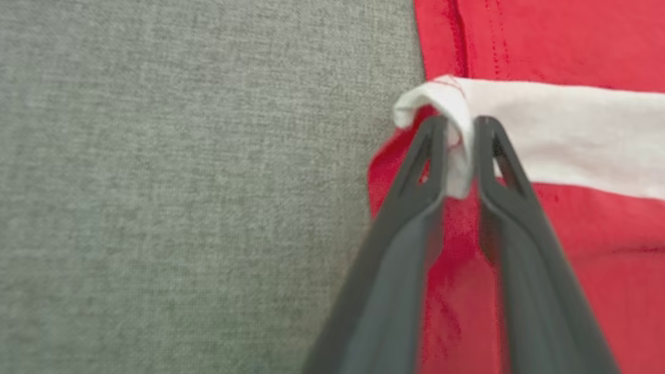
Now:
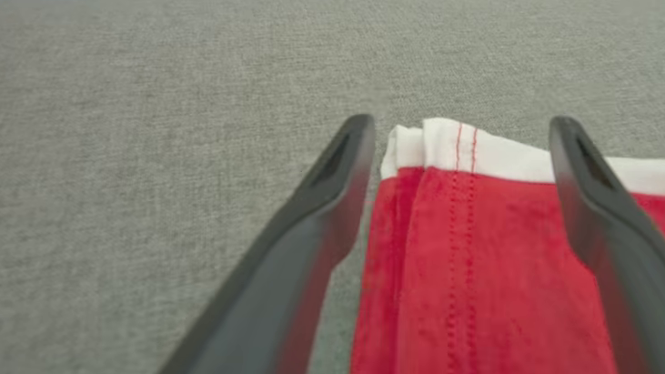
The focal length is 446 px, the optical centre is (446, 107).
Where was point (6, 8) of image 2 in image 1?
out of view
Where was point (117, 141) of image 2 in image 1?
out of view
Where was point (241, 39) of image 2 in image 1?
out of view
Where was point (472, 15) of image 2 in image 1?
out of view
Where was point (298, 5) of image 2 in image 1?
out of view
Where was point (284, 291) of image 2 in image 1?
on the gripper
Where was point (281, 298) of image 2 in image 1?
on the gripper
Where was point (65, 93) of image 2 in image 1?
out of view
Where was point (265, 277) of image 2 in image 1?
on the gripper
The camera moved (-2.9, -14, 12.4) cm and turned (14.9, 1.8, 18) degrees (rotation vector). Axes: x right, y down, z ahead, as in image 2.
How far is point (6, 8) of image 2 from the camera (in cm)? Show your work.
Match in image 1: out of view, so can't triangulate
Estimated depth ≈ 18.5 cm
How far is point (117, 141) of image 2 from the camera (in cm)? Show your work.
Match in image 1: out of view, so can't triangulate
Estimated depth ≈ 13.8 cm
